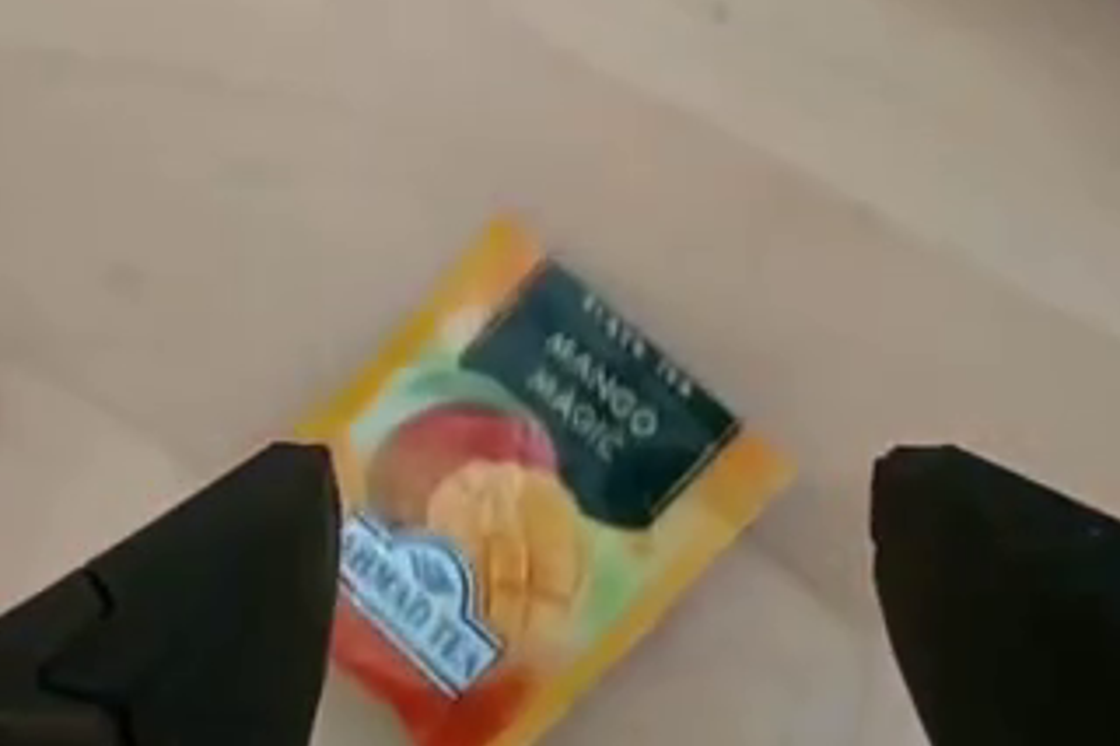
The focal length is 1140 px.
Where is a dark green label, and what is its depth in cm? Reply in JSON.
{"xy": [635, 422], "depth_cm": 18.6}
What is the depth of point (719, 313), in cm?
19.4
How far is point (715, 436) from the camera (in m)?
0.185
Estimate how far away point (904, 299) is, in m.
0.194
